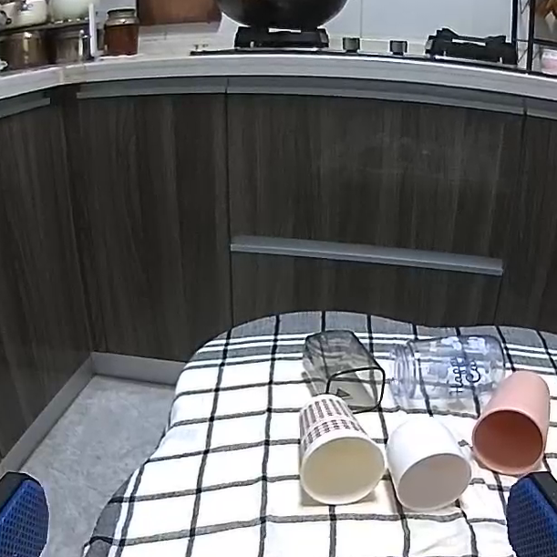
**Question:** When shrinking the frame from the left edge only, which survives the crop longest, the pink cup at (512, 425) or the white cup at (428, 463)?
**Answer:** the pink cup

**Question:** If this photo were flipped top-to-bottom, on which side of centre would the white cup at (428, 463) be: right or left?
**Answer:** right

